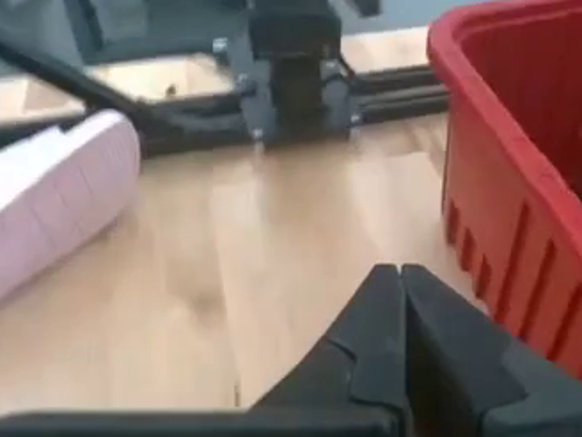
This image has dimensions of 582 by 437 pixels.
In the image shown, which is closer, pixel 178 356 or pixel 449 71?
pixel 449 71

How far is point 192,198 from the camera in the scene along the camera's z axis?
1.939 feet

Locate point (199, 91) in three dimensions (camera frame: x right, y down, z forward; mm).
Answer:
(-110, -156, 721)

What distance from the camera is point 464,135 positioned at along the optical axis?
419 mm

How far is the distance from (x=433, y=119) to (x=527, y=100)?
194 mm

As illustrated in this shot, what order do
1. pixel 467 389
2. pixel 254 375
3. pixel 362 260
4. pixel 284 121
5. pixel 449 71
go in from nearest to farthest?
pixel 467 389
pixel 449 71
pixel 254 375
pixel 362 260
pixel 284 121

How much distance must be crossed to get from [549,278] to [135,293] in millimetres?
338

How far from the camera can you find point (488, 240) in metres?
0.425

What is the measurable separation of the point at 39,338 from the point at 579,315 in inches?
15.98

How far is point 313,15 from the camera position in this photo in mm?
548

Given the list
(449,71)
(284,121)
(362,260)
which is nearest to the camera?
(449,71)

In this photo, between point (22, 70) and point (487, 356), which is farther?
point (22, 70)

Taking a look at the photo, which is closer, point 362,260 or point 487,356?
point 487,356

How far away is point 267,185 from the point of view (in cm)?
59.9

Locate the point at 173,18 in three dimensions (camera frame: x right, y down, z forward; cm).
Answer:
(-46.6, -80.2, 235.1)

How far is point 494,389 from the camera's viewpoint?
2.39 inches

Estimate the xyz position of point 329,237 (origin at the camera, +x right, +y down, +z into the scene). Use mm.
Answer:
(38, 17, 549)

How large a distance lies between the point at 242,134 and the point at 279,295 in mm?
211

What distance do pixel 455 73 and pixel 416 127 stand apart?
284 millimetres

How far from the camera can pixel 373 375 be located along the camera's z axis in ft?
0.211

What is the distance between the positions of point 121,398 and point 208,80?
421mm

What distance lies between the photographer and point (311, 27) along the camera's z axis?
556mm

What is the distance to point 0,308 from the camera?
0.511 meters
